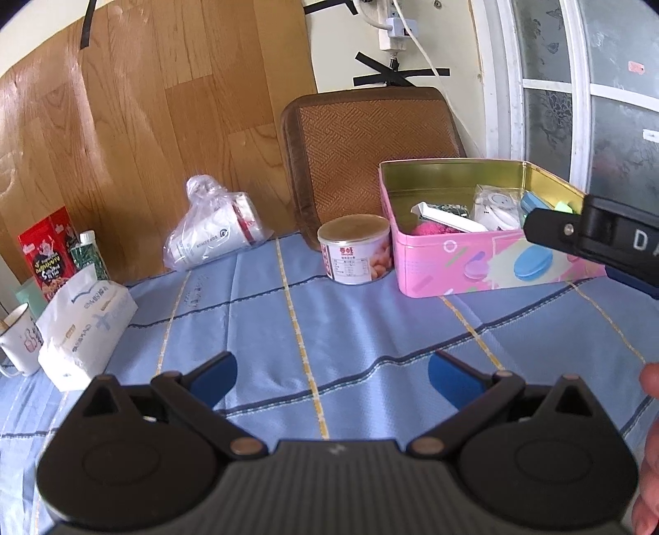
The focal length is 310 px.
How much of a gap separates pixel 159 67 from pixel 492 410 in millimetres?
606

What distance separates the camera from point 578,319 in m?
0.24

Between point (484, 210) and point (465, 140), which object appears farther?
point (465, 140)

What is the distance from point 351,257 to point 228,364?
0.23m

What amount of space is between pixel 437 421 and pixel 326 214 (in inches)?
16.64

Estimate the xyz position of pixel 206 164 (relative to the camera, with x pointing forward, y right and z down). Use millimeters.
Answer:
(485, -236, -214)

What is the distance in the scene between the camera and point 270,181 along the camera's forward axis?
0.54 metres

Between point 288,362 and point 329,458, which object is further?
point 288,362

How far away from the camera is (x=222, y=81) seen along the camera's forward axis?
41.5 centimetres

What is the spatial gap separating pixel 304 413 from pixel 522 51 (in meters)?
0.80

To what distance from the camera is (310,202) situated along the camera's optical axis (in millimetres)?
532

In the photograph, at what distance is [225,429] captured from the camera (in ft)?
0.21

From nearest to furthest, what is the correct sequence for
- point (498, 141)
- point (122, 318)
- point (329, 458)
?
point (329, 458), point (122, 318), point (498, 141)

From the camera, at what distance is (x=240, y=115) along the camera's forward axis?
1.509 ft

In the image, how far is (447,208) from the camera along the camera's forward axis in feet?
1.38

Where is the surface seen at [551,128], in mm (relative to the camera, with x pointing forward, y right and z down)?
(480, 462, -337)

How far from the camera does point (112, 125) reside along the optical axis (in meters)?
0.38

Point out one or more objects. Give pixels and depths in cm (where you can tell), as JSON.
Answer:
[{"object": "mug", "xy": [19, 338]}, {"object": "blue checked tablecloth", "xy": [330, 329], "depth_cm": 29.1}, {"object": "pink tin box", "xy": [486, 264], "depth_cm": 28.1}, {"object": "tissue pack", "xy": [87, 321], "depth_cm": 27.8}, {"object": "round can", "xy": [356, 255], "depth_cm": 32.9}, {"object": "red snack pack", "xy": [50, 251]}]
